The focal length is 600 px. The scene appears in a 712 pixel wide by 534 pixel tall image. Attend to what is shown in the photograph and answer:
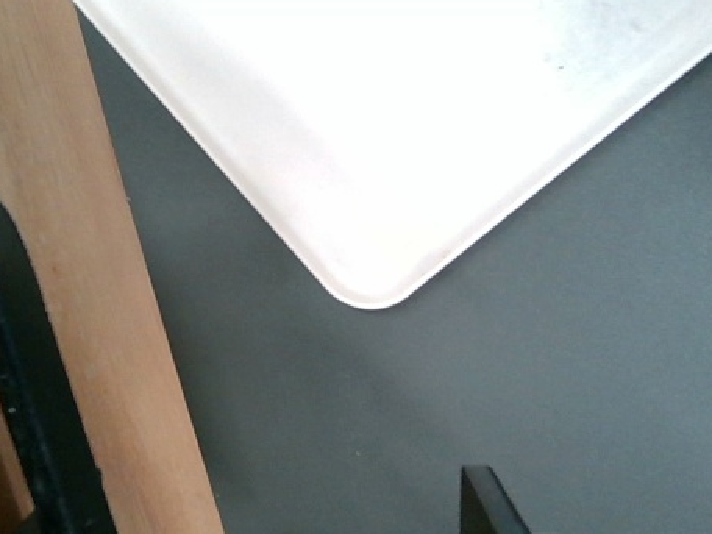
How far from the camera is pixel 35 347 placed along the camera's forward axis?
104 millimetres

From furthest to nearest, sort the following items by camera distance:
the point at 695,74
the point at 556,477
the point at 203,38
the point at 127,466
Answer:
the point at 556,477 → the point at 203,38 → the point at 695,74 → the point at 127,466

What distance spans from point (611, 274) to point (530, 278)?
4.4cm

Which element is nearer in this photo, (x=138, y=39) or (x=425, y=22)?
(x=425, y=22)

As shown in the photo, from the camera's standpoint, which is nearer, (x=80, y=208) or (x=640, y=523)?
(x=80, y=208)

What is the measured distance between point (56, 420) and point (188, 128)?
0.294 metres

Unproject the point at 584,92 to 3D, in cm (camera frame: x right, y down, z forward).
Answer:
(12.1, -9.2, 32.8)

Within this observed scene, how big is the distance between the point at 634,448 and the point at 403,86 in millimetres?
254

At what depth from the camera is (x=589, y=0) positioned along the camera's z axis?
0.318 m

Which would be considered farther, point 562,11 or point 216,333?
point 216,333

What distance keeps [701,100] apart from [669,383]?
0.157 metres

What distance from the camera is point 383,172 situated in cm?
35.6

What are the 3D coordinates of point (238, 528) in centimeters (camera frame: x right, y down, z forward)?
(-8.8, 19.4, 43.7)

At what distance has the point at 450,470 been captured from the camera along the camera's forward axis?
39.4cm

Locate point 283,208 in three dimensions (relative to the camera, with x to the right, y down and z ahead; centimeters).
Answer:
(-4.6, -3.6, 37.1)

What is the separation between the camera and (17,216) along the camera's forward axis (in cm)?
16.4

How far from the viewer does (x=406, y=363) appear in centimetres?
38.3

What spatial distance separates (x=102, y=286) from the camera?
194 millimetres

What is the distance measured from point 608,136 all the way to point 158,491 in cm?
28.3

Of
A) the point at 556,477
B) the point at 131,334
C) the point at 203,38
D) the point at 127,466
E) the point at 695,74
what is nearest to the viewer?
the point at 127,466

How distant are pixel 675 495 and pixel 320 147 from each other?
0.976 ft

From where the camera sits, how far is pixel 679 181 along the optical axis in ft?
1.086

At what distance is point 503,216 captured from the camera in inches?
13.68
